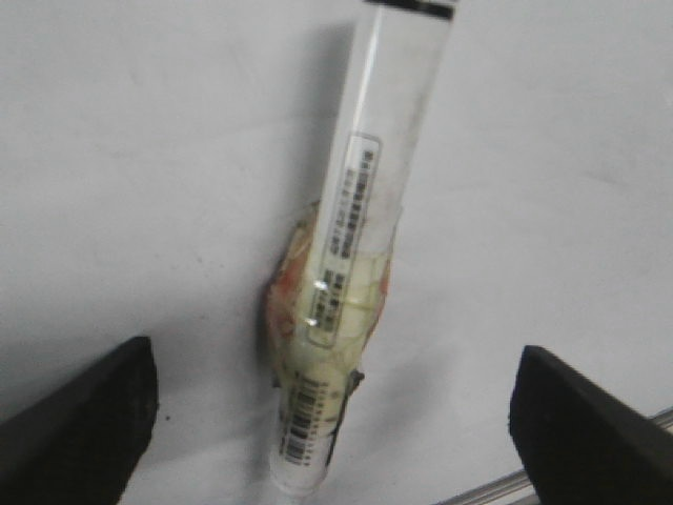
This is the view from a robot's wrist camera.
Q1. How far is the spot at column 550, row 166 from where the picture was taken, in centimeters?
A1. 13 cm or so.

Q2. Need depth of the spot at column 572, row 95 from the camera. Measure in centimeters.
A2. Roughly 13 cm from the viewpoint.

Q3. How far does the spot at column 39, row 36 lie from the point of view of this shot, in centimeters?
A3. I'd estimate 9 cm.

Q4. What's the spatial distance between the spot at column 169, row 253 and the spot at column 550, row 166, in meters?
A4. Close to 0.10 m.

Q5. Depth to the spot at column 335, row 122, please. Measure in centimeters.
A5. 11 cm.

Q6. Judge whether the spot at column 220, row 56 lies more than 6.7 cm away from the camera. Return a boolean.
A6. True

